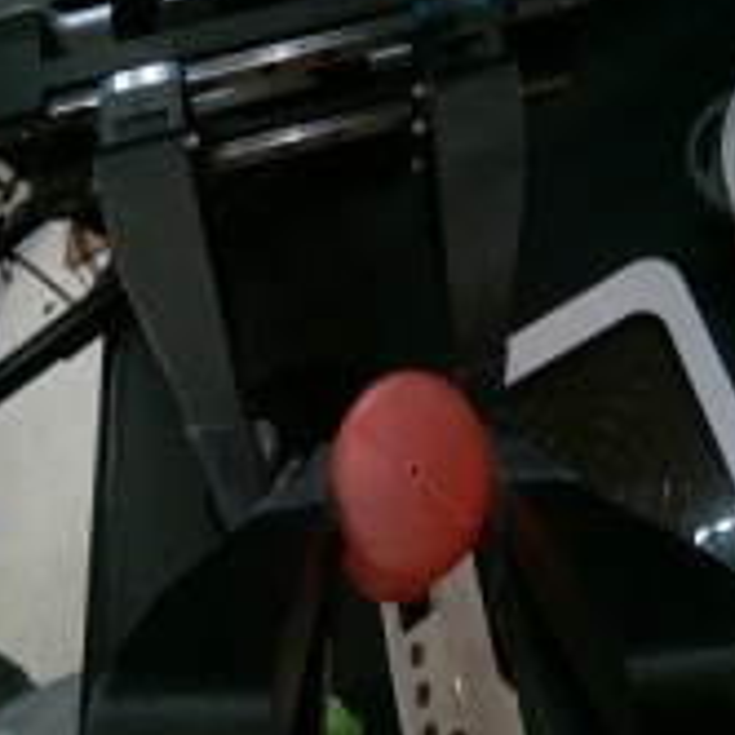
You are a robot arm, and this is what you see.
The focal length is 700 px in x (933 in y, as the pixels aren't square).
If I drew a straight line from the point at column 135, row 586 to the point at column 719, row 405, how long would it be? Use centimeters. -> 32.4
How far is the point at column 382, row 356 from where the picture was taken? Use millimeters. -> 391
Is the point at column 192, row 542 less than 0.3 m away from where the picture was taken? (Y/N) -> N
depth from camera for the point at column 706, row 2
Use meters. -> 0.387
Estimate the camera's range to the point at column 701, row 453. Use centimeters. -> 27.5
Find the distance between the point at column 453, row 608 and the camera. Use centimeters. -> 29.7
